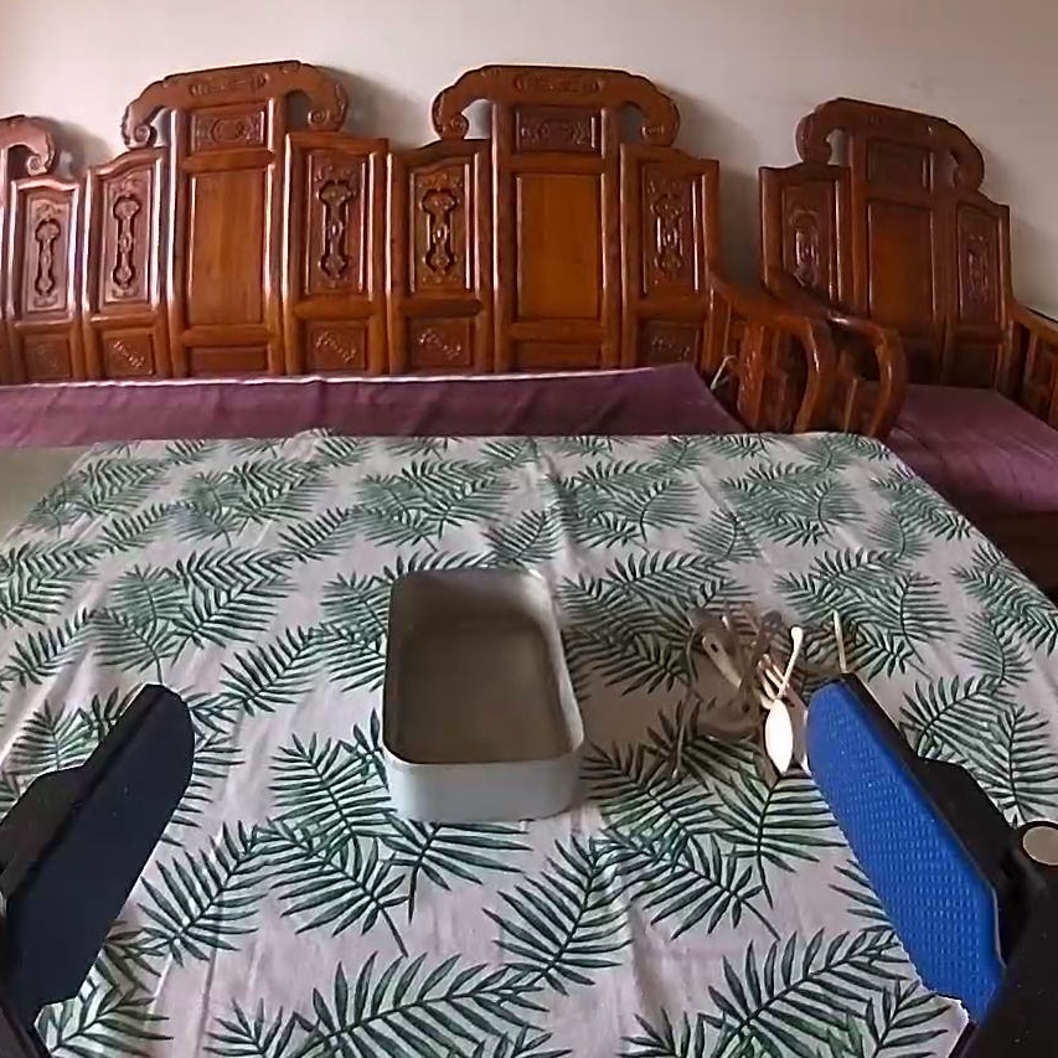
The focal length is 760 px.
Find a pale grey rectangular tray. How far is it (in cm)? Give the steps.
Pixel: (485, 734)
Edge pixels: (384, 699), (572, 691)
Apparent size = sqrt((572 - 384)**2 + (699 - 691)**2) = 188 px
True size ~ 13.7 cm
Distance = focal length * true size / apparent size = 760 * 13.7 / 188 = 55.4 cm
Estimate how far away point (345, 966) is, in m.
0.337
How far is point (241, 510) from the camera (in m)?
0.789
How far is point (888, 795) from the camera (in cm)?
8.7
